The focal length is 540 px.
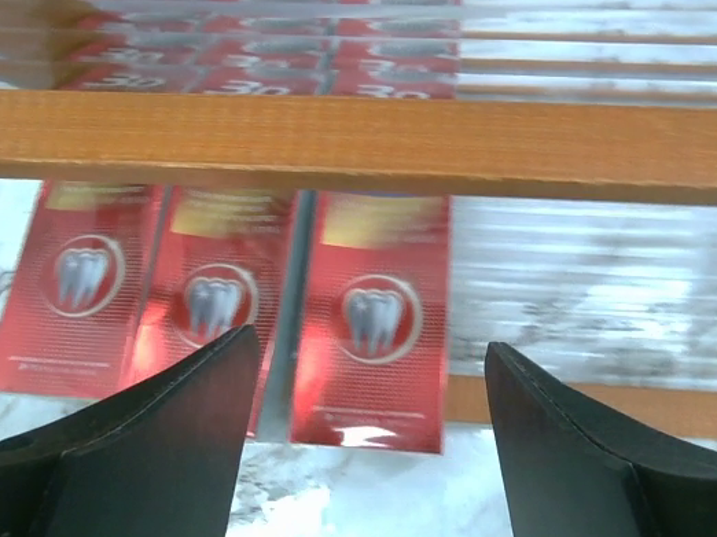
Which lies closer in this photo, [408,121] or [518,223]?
[408,121]

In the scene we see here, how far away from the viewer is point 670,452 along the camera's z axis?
0.07 metres

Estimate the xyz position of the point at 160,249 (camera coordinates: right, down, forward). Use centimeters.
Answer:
(-7.9, -0.8, 22.1)

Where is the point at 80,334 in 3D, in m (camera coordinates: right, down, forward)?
(-0.108, 0.026, 0.212)

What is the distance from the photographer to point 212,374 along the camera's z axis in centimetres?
12.0

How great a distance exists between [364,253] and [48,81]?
0.522ft

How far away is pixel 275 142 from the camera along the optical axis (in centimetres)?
12.1

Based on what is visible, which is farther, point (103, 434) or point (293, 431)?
point (293, 431)

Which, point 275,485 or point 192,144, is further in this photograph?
point 275,485

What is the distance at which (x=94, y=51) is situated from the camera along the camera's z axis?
0.838 ft

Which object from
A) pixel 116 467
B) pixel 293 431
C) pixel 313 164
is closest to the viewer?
pixel 116 467

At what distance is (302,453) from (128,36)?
0.21 m

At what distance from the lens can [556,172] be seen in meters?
0.11

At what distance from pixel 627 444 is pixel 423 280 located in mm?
133

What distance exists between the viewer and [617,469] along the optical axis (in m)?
0.07

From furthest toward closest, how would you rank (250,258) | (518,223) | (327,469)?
1. (518,223)
2. (327,469)
3. (250,258)

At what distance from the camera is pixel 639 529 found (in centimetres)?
5.9

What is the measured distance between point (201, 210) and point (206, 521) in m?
0.14

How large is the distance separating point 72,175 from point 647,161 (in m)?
0.13

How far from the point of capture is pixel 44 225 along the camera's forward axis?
230 mm

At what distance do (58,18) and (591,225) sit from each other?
265 mm

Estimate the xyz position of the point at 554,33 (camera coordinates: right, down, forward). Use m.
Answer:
(0.115, -0.137, 0.312)

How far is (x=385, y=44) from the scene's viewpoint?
0.797 ft
